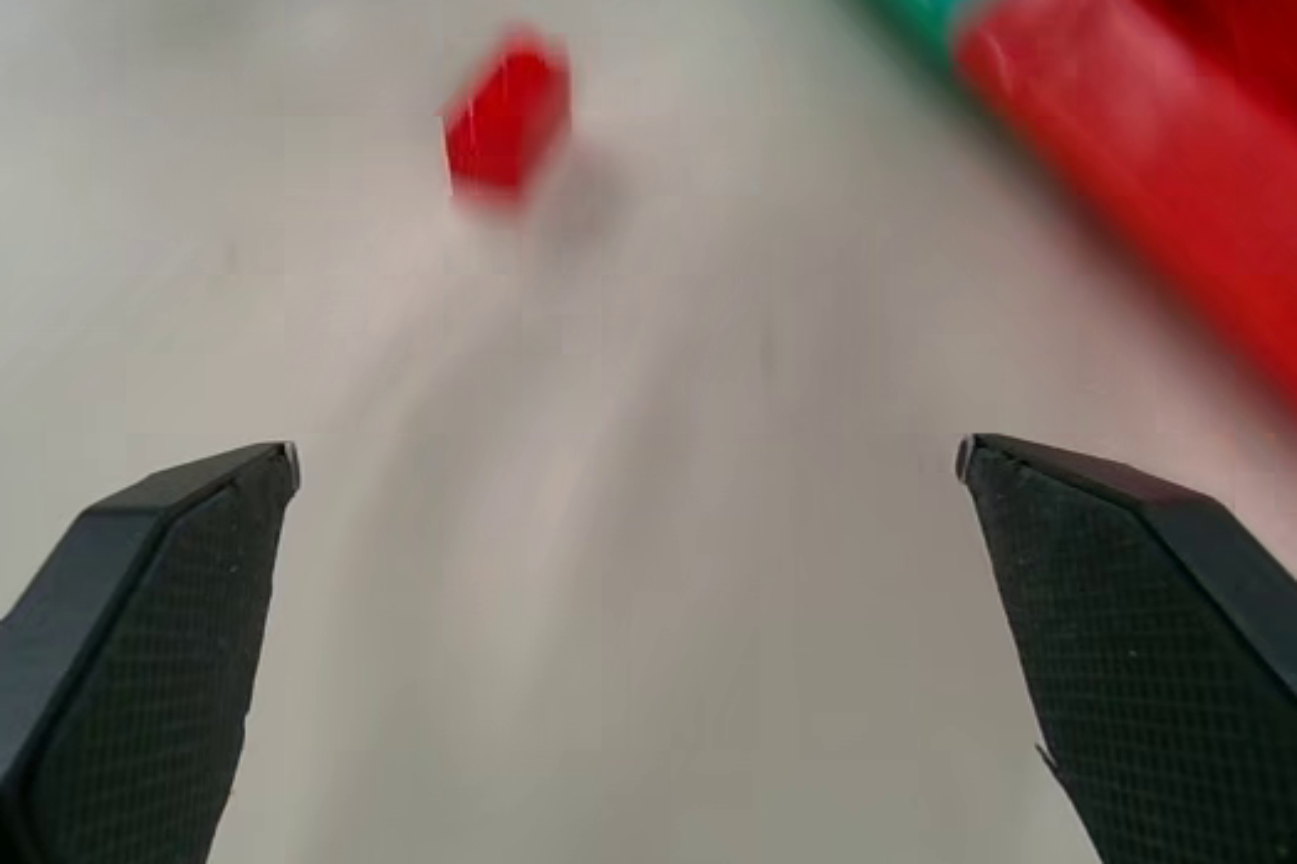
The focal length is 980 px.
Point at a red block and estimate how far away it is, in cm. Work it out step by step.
Location: (511, 115)
Endpoints: (465, 94), (549, 146)
Size in pixels = sqrt((549 - 465)^2 + (146 - 94)^2) = 99 px
Real size ≈ 2.1 cm
Depth = focal length * real size / size in pixels = 980 * 2.1 / 99 = 20.8 cm
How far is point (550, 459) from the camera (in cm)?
17.3
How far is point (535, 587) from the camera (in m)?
0.16
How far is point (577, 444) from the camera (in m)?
0.17
